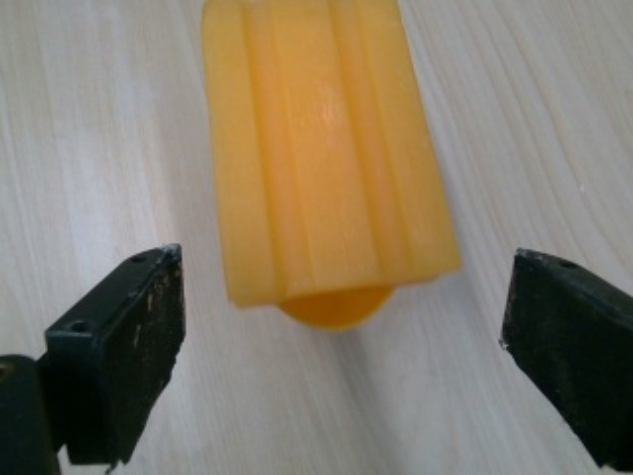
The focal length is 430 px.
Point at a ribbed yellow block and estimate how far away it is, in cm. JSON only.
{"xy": [335, 222], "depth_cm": 12.9}
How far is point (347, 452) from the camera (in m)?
0.196
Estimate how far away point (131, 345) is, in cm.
7.2
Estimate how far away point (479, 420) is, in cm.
20.1
